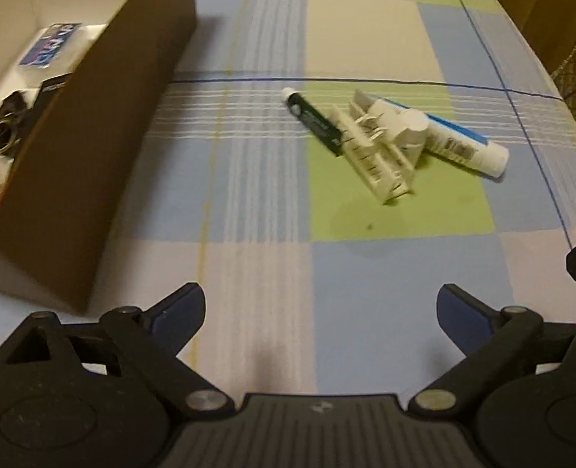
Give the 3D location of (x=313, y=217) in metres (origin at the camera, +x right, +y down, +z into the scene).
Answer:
(0.019, -0.012, 0.285)

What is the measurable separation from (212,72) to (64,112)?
19.9 cm

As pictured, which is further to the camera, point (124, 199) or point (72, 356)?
point (124, 199)

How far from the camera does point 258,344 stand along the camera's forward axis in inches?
9.41

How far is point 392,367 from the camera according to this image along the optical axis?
232 millimetres

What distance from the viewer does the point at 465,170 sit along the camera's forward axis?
306mm

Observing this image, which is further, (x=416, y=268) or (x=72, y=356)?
(x=416, y=268)

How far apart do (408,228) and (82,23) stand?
1.464 feet

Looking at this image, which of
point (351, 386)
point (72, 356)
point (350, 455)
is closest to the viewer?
point (350, 455)

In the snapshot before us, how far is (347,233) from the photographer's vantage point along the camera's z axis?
278 mm

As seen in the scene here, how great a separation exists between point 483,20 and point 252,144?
374mm

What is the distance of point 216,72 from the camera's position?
1.178 feet

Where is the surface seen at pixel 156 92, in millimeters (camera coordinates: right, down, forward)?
(-122, -125, 327)

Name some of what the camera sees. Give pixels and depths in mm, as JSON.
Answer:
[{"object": "toothpaste tube", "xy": [462, 141], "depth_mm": 285}, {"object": "checked tablecloth", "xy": [377, 267], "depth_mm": 265}, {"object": "brown box", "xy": [78, 151], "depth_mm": 214}]

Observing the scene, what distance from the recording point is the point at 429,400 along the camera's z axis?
61mm

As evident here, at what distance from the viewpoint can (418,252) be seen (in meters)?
0.271

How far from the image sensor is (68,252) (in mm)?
218

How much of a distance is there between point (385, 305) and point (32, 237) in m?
0.218
